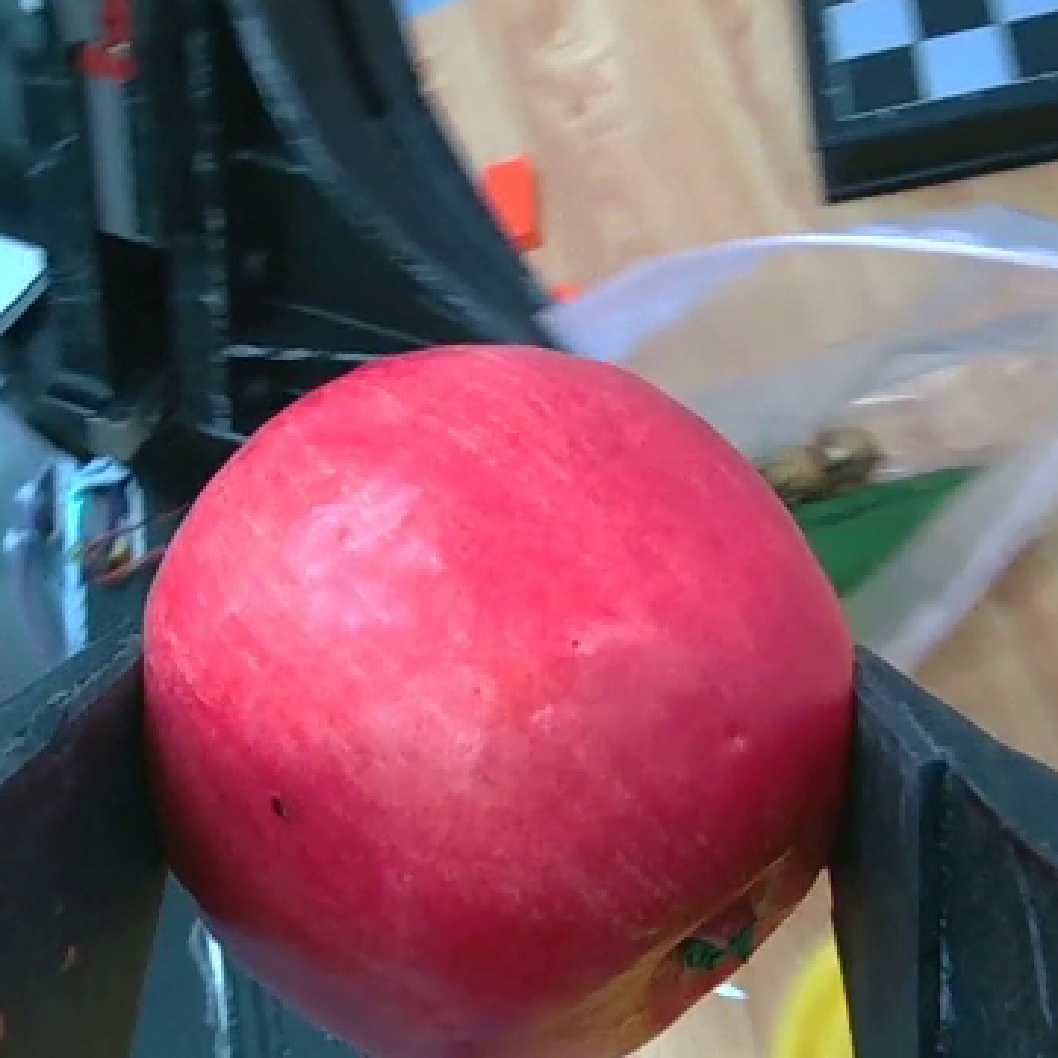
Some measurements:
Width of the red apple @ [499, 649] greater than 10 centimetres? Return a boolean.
false

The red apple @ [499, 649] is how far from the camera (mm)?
About 107 millimetres from the camera.

